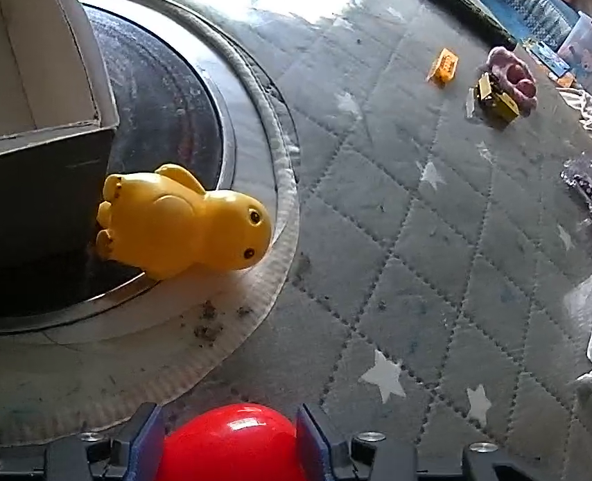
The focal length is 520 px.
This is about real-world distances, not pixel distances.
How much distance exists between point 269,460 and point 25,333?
0.10 m

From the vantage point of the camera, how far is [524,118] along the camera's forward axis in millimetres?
470

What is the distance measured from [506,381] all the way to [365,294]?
98mm

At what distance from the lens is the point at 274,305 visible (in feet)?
0.72

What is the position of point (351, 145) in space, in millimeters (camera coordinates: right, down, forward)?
(34, -57, 309)

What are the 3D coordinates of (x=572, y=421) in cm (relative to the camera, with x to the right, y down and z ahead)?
(17.4, 10.5, 27.1)

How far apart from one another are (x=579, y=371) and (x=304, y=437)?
25.6 centimetres

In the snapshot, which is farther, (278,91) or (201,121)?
(278,91)

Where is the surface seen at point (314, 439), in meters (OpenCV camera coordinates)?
(0.005, 0.046, 0.114)

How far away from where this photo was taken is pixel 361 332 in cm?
23.4

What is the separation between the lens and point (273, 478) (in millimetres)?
136

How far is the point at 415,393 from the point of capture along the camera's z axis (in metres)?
0.23

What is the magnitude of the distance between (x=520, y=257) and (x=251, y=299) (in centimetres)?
20.7

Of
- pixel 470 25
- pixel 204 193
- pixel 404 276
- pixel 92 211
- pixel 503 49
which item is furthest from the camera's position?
pixel 470 25

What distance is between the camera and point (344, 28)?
0.40 m

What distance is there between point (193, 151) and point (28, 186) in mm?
119

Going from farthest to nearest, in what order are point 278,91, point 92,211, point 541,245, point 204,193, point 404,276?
point 541,245
point 278,91
point 404,276
point 204,193
point 92,211

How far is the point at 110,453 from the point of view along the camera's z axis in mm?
97

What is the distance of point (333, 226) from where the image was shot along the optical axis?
0.865 feet

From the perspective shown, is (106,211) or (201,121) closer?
(106,211)

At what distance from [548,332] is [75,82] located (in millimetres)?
300

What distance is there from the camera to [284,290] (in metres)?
0.23

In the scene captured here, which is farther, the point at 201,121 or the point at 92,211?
the point at 201,121
